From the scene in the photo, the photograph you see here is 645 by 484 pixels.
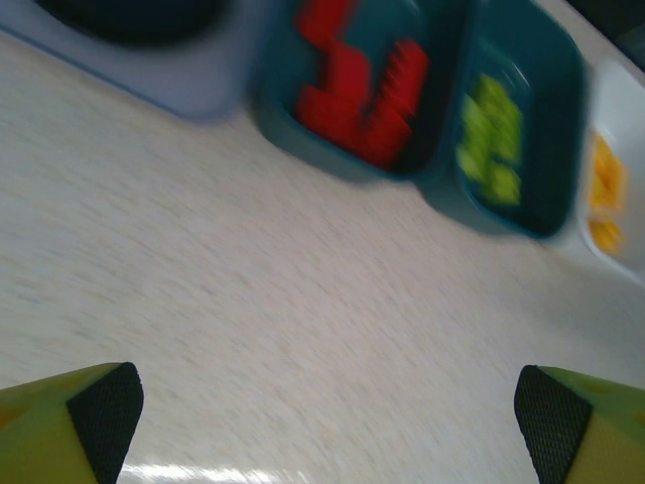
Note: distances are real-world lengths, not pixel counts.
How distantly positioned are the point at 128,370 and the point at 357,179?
0.27 meters

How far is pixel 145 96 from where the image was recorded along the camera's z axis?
27.7cm

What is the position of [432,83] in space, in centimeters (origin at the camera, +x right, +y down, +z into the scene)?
(10.3, -14.8, 36.6)

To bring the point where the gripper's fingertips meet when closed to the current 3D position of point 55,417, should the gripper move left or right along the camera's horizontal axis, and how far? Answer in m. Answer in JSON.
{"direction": "left", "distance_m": 0.046}

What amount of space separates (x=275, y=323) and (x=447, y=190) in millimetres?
191

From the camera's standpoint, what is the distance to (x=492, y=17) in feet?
1.35

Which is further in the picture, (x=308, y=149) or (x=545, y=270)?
(x=545, y=270)

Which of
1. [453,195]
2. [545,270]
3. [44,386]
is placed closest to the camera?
[44,386]

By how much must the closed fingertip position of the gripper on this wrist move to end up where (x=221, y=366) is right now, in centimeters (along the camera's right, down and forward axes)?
(-7.5, 5.7, 19.2)

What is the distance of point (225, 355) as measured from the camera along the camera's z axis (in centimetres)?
28.7

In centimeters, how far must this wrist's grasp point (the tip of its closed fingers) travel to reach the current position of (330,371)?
24.2

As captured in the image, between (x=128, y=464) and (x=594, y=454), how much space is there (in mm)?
274

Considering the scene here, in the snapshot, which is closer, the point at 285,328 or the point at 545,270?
the point at 285,328

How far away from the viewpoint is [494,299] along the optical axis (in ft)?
1.38

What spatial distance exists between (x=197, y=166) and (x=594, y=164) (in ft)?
1.53

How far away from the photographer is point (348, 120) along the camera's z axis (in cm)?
32.9

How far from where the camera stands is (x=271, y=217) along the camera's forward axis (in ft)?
1.03

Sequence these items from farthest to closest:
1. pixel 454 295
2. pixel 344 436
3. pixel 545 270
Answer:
pixel 545 270 > pixel 454 295 > pixel 344 436

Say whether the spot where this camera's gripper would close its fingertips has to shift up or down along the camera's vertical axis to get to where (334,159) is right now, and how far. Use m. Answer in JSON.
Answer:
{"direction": "up", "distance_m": 0.095}

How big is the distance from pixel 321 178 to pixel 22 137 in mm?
211

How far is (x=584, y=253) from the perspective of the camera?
16.49 inches

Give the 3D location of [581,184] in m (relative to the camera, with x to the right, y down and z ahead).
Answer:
(0.267, -0.059, 0.401)

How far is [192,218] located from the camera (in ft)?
0.94

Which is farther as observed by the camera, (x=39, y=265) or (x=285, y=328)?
(x=285, y=328)

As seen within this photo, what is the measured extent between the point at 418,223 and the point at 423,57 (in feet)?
0.51

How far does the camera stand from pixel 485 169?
41.4 centimetres

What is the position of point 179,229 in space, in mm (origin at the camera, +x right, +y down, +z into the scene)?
(-103, -9, 282)
